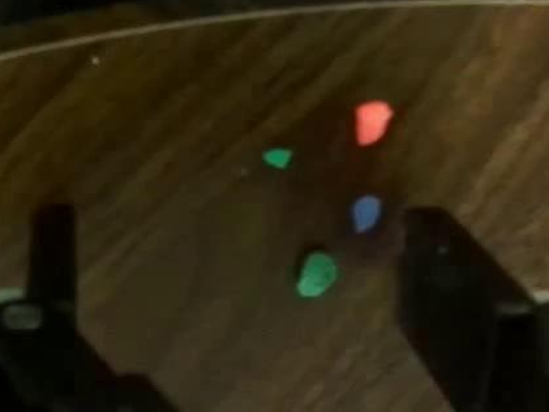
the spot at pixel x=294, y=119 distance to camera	6.7 in
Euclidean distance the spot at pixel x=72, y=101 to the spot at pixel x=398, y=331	3.0 in
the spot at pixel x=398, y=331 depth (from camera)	7.5 in
